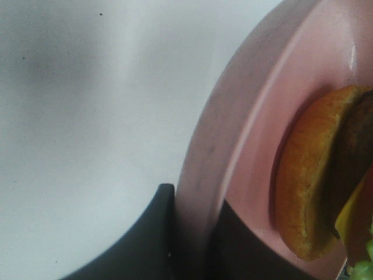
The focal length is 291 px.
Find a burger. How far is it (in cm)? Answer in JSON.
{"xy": [317, 174], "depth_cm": 14.3}
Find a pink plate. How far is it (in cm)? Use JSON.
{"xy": [215, 135], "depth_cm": 8.2}
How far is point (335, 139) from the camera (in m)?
0.144
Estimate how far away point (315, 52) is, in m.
0.145
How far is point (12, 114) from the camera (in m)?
0.188
